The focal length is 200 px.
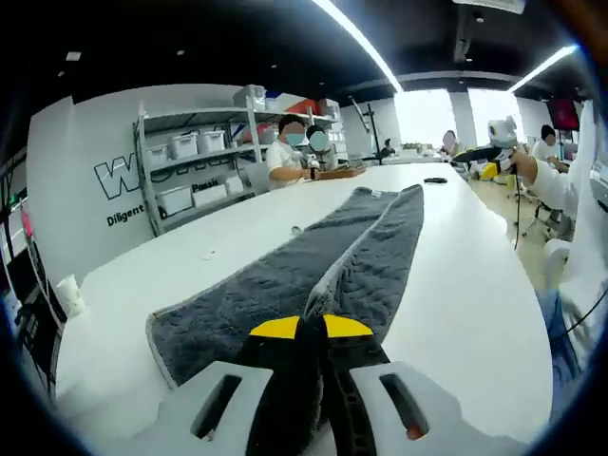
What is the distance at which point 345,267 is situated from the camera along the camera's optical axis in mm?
258

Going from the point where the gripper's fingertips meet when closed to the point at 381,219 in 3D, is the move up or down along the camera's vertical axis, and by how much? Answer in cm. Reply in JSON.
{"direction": "up", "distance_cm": 6.6}

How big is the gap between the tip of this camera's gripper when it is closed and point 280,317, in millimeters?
89

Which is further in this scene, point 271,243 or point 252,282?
point 271,243

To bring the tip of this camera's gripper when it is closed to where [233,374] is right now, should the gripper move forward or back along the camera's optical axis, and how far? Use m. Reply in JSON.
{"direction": "back", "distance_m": 0.070}

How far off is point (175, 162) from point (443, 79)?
641.7 cm

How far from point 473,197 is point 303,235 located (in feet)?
1.779

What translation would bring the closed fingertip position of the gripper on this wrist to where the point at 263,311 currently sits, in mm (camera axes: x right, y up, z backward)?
(-47, -44, -85)

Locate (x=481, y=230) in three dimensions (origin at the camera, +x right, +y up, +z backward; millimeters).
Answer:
(333, -6, -280)

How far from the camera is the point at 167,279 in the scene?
0.337m

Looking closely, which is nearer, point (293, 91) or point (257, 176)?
point (257, 176)

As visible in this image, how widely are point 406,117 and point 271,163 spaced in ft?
17.797

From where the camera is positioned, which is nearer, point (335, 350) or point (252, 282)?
point (335, 350)

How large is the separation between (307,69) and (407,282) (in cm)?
410.4

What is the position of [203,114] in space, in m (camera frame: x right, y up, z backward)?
(-1.298, 1.410, -1.985)

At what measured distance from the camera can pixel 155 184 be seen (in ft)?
6.497

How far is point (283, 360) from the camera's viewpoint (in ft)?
0.220

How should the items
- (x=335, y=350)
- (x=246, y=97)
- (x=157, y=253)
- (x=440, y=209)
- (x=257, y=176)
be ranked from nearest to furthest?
(x=335, y=350), (x=440, y=209), (x=157, y=253), (x=257, y=176), (x=246, y=97)

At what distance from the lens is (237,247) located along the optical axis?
44.7 centimetres

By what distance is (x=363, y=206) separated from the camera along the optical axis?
53.4cm

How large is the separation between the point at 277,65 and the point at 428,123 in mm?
4514

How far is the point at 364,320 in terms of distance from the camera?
0.168 metres

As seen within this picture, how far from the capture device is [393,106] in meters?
4.956

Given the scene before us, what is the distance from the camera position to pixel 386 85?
13.948 ft

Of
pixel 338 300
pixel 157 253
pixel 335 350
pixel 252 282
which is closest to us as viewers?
pixel 335 350

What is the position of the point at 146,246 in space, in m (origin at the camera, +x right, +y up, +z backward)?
(-0.688, -0.082, -0.657)

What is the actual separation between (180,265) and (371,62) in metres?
4.727
